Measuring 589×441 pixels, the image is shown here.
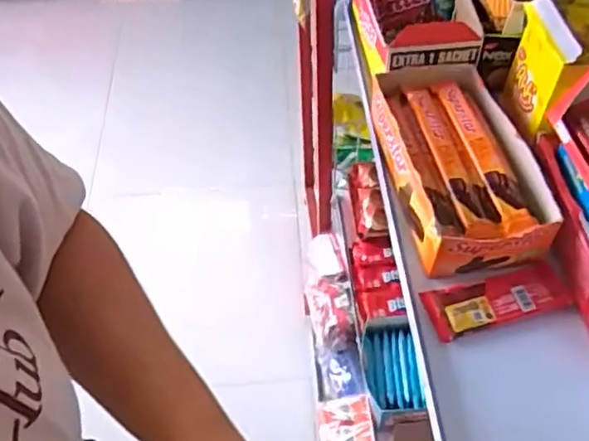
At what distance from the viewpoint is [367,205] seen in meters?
1.002

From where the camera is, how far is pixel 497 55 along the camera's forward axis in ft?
2.077

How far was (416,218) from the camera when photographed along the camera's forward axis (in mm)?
536

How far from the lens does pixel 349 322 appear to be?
3.723 ft

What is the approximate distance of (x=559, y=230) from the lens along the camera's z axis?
50.8 cm

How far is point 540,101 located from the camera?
0.565 metres

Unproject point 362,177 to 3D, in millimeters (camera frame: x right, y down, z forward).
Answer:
(114, -72, 1019)

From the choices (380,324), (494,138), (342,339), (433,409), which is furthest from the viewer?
(342,339)

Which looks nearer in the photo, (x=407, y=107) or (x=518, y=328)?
(x=518, y=328)

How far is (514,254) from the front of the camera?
511 mm

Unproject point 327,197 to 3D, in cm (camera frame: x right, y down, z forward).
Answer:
(6.3, -4.4, 116.6)

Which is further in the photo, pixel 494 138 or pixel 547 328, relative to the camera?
pixel 494 138

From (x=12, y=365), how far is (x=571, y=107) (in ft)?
1.428

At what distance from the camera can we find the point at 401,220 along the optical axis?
560mm

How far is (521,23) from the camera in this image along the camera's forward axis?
0.593 meters

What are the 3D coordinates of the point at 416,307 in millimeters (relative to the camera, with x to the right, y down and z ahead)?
(104, 74, 512)

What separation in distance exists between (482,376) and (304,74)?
995 millimetres

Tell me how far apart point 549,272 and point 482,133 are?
0.143 metres

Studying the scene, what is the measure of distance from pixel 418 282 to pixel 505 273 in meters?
0.076

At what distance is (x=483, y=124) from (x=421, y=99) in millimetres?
67

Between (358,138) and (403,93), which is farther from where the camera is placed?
(358,138)

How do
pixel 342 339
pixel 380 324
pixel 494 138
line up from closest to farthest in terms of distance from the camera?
pixel 494 138
pixel 380 324
pixel 342 339

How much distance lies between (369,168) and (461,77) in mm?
398
